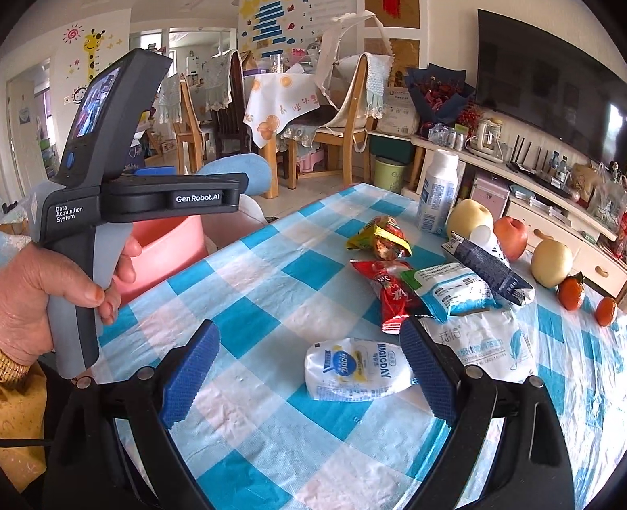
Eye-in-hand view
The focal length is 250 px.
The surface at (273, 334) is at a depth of 218 millimeters.
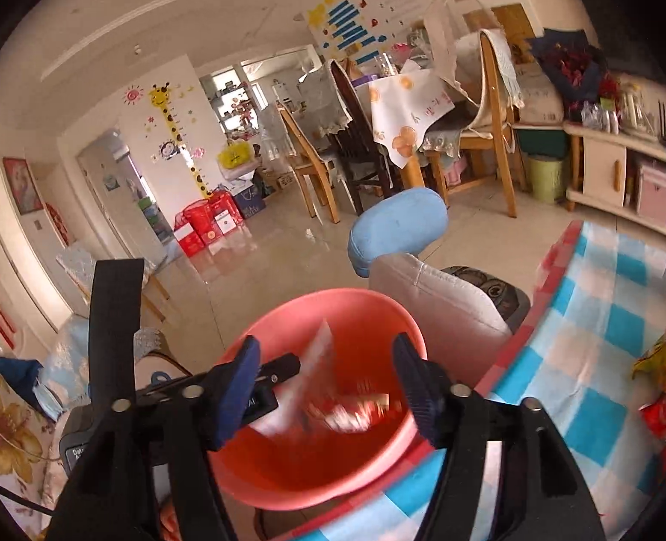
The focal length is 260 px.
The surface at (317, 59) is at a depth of 3445 millimeters.
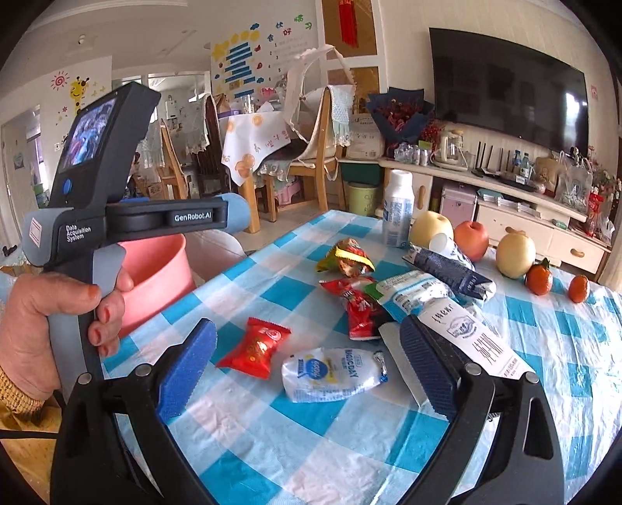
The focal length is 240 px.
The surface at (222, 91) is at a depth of 2087 millimeters.
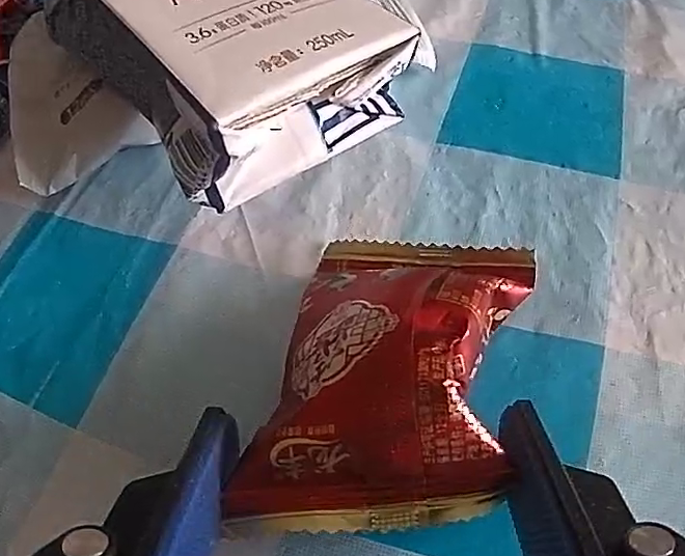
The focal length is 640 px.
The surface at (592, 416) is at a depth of 127 millimeters.
